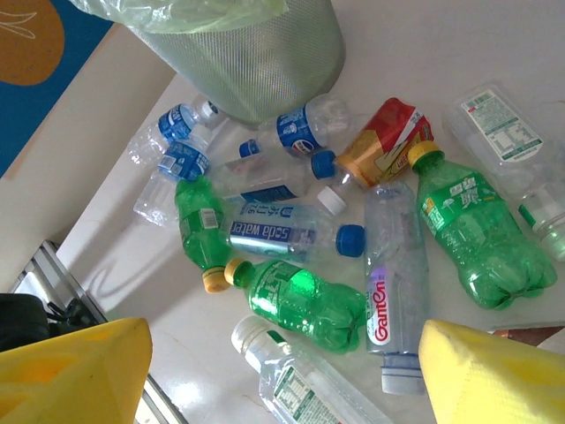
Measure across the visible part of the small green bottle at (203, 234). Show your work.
Real size ≈ 4.8 cm
Opposite edges: (182, 239), (220, 231)
Apparent size = sqrt((220 - 182)^2 + (239 - 231)^2) = 39 px
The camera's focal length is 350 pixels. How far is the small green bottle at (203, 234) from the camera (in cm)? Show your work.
Distance from the camera = focal length * real size / apparent size = 350 * 4.8 / 39 = 43.1 cm
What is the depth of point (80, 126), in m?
0.677
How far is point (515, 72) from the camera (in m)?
0.362
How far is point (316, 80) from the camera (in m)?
0.458
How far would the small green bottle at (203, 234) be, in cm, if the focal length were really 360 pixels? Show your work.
Distance from the camera = focal length * real size / apparent size = 360 * 4.8 / 39 = 44.3 cm
